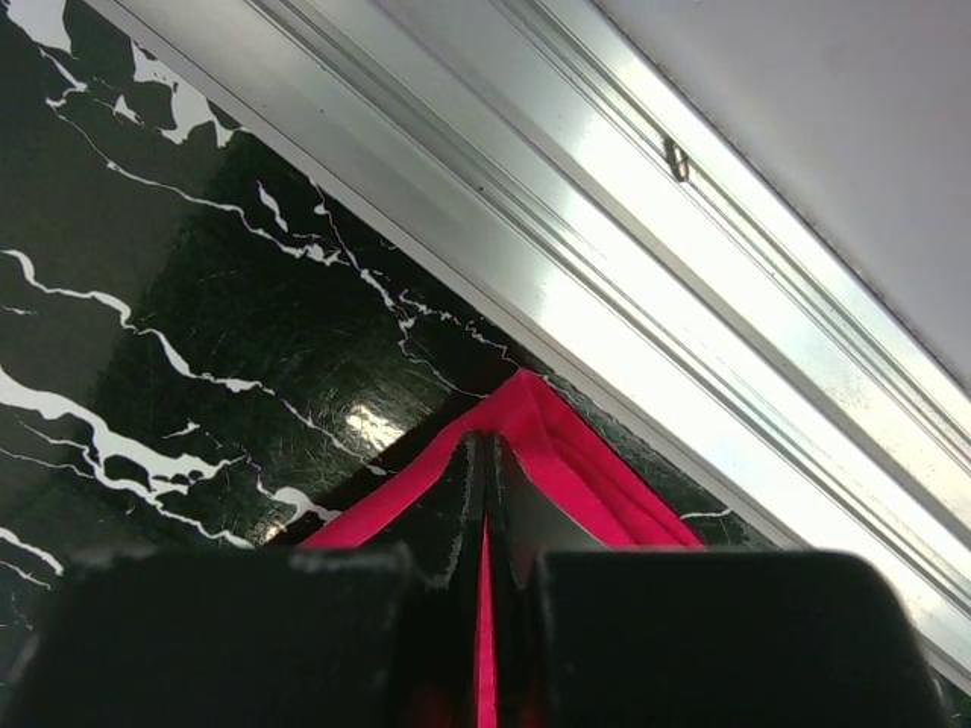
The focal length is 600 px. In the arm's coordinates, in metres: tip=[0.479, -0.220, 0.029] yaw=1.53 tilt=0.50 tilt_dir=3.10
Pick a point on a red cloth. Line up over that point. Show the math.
Red cloth: pixel (565, 458)
Spot straight below the gripper: (484, 424)
Offset right in the picture ≈ 0.021 m
Offset up in the picture ≈ -0.009 m
Picture right, in the arm's axes = (cos(yaw), sin(yaw)) = (cos(1.53), sin(1.53)) = (0.041, 0.999)
Picture up, in the arm's axes = (-sin(yaw), cos(yaw)) = (-0.999, 0.041)
Move = offset right × picture right + offset up × picture up = 0.021 × (0.041, 0.999) + (-0.009) × (-0.999, 0.041) = (0.010, 0.021) m
Target = tip + move = (0.479, -0.220) + (0.010, 0.021) = (0.489, -0.199) m
Length of the move = √(0.010² + 0.021²) = 0.023 m
Lined up already (within 0.02 m)? 0.023 ≥ 0.02, so no
